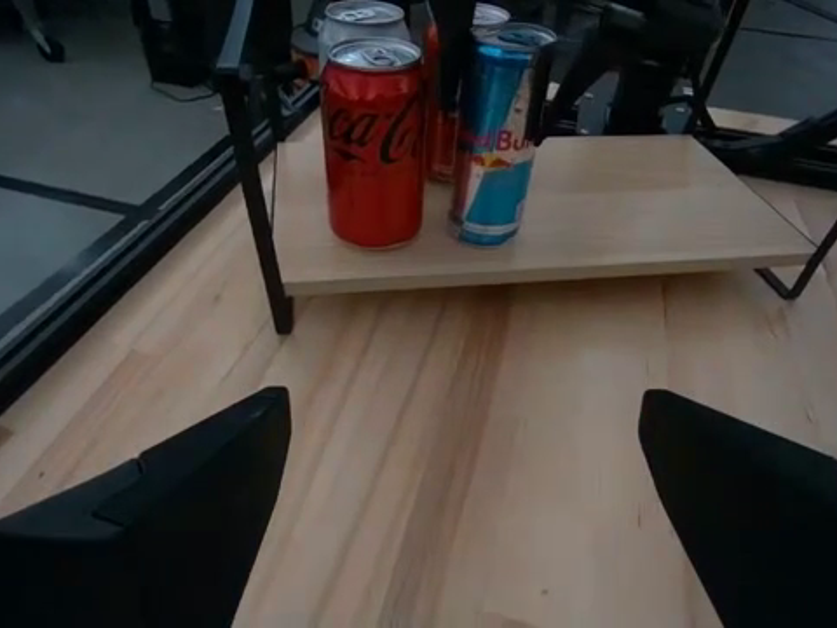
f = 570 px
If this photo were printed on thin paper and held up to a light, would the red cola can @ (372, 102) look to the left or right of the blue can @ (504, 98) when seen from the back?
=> Right
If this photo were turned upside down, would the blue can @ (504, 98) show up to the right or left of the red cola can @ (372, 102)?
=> Left
